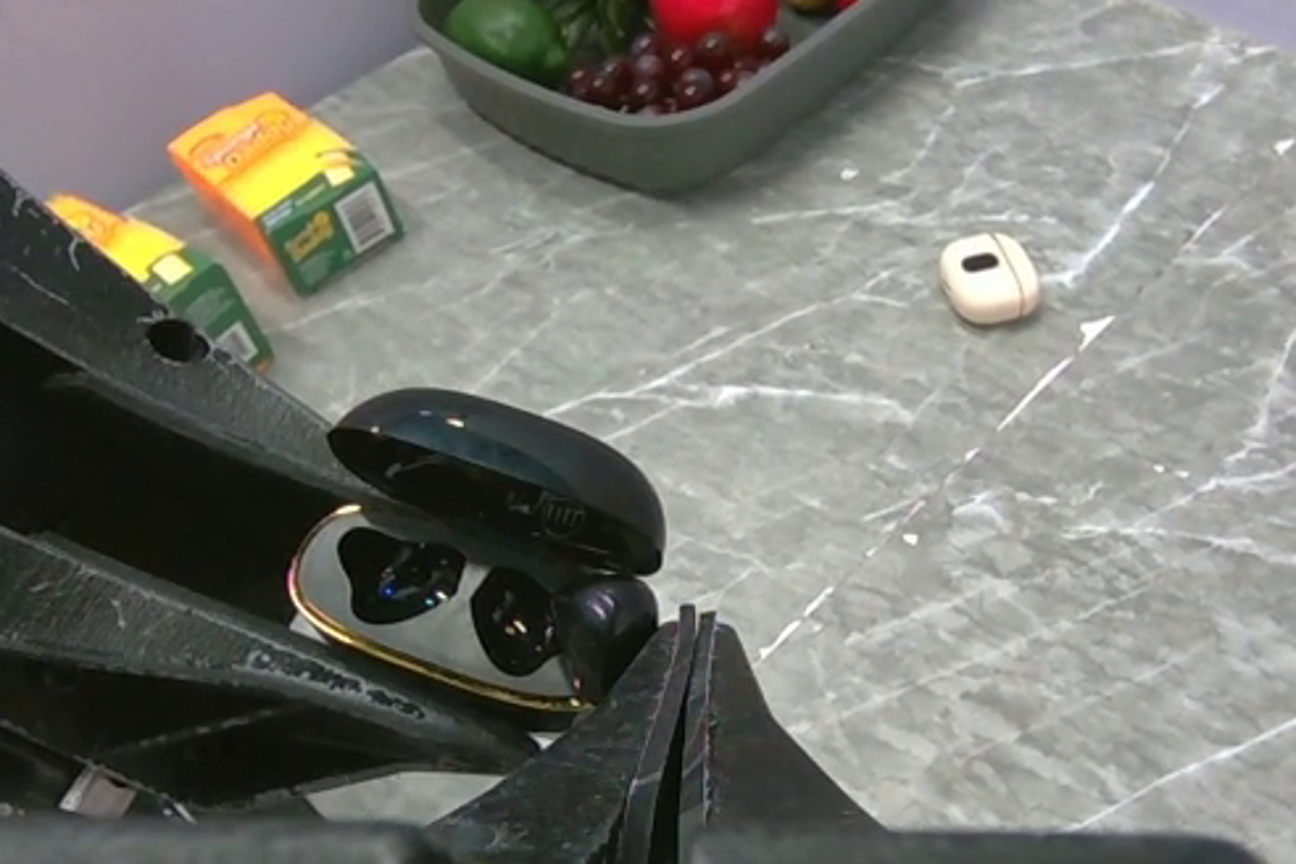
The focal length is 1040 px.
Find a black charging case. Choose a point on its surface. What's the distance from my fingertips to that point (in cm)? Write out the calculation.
Where the fingertips would meet: at (693, 650), depth ≈ 14.9 cm
Black charging case: at (491, 580), depth ≈ 15.8 cm
Forward = object depth − fingertip depth = 15.8 − 14.9 = 0.9 cm
Right of the fingertips ≈ -3.1 cm
Down from the fingertips ≈ -0.9 cm
Straight-line distance = √(forward² + right² + down²) = √(0.9² + (-3.1)² + (-0.9)²) = 3.4 cm
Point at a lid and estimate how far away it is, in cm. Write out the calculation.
Position in the image: (457, 454)
Edges: (342, 421), (662, 517)
Span in pixels = √((662 − 342)² + (517 − 421)²) = 334 px
Actual span ≈ 4.9 cm
Distance = focal length × actual span / span in pixels = 1040 × 4.9 / 334 = 15.3 cm
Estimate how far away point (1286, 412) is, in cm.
48.8
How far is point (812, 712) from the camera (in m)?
0.418
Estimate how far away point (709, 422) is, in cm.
50.8
